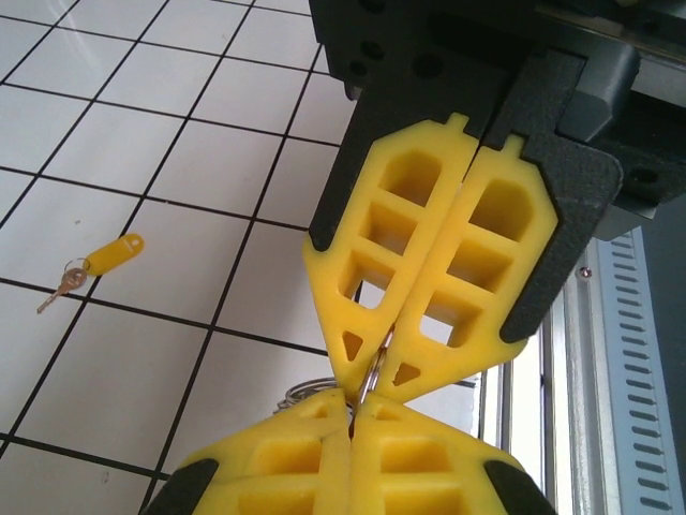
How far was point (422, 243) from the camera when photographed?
0.284 ft

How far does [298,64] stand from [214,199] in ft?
0.64

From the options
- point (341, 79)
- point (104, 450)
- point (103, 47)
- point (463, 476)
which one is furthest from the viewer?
point (103, 47)

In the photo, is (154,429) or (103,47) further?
(103,47)

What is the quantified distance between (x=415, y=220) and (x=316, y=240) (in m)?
0.02

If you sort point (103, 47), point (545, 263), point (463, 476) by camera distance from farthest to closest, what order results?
point (103, 47) → point (545, 263) → point (463, 476)

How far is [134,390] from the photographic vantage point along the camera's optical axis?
0.29 metres

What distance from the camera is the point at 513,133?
8.2 centimetres

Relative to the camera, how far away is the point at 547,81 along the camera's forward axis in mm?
80

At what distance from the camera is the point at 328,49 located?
11.2 cm

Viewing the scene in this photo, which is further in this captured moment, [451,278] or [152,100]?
[152,100]

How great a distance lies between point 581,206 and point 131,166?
1.284 ft

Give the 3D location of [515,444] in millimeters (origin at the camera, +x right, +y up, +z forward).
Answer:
(116, -123, 280)

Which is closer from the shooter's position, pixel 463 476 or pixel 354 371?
pixel 463 476

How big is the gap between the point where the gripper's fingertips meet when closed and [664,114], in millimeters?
99

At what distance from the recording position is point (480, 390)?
0.30 meters

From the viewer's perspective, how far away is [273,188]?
0.38 metres

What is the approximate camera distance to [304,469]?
0.243 feet

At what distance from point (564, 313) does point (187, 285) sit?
29.4cm

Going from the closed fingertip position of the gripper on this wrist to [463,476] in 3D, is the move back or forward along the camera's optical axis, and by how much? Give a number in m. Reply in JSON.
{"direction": "back", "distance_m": 0.033}

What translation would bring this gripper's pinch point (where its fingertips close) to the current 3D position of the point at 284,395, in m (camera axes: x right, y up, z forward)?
(-0.040, -0.058, 0.196)

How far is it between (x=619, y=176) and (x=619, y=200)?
4.5 cm

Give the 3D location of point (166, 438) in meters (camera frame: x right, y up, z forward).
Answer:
(-0.113, -0.116, 0.274)

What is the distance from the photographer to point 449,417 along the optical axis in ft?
0.94

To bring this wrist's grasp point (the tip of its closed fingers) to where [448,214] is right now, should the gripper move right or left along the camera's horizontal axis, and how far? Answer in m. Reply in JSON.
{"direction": "right", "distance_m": 0.020}

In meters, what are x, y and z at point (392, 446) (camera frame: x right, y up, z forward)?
(0.009, -0.032, 0.072)

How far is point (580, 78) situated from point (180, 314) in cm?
29.8
